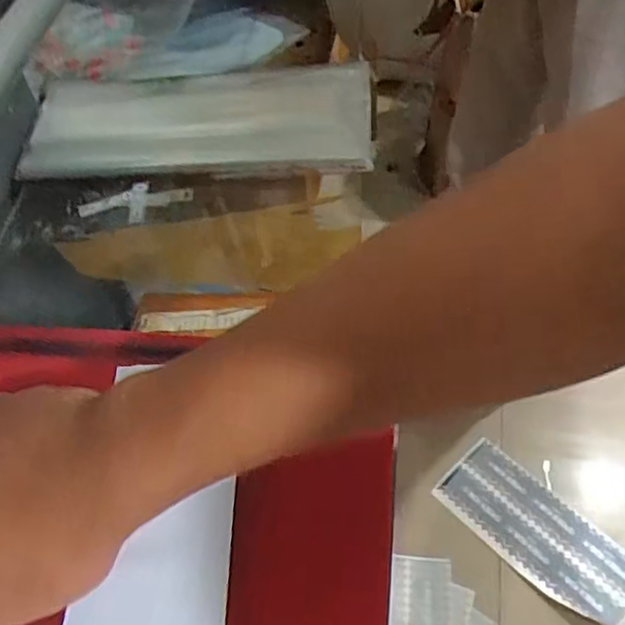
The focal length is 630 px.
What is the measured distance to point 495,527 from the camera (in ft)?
3.666

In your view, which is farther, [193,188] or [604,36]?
[604,36]

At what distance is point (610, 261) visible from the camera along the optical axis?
0.238 m

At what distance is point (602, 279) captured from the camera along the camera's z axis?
0.791 feet

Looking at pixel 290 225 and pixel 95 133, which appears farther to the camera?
pixel 95 133

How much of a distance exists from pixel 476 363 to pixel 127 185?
1.614 ft

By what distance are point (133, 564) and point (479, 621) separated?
3.000ft

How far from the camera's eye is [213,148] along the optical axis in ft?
2.090

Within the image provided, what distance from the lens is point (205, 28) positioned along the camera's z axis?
78.9cm

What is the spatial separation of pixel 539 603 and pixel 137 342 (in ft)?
3.114

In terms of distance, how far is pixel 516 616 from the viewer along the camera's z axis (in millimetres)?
1050

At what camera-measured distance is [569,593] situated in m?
1.058

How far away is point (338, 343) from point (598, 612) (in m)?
1.039

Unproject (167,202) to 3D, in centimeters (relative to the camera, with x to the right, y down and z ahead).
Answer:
(-14.2, -10.8, 61.9)

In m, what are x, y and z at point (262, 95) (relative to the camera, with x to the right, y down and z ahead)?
(-0.052, -0.227, 0.658)

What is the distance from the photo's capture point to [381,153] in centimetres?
161.7

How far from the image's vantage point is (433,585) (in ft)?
3.518

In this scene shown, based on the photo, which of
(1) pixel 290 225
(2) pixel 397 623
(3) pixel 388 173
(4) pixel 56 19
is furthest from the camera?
(3) pixel 388 173

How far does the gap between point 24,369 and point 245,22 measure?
576 millimetres

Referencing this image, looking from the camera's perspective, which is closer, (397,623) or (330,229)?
(330,229)

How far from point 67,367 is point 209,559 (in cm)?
15.2

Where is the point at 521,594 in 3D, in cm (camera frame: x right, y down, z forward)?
(35.1, 47.3, 106.5)

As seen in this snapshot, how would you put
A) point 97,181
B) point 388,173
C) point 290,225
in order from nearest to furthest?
point 290,225 → point 97,181 → point 388,173
